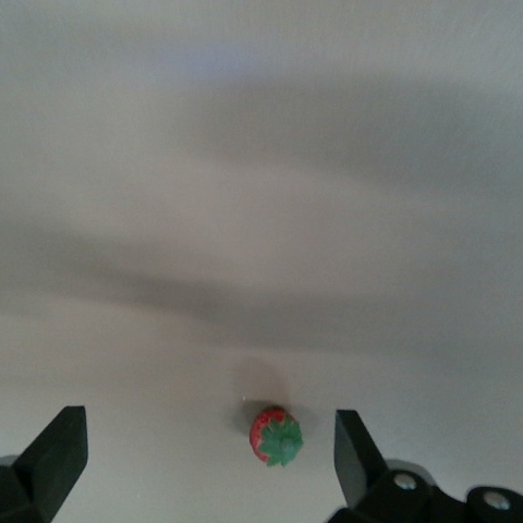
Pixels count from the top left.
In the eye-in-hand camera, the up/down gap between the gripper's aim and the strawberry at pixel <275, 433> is 2.0 in down.
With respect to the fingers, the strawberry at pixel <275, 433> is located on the right.
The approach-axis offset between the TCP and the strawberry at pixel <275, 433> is 3.1 in.
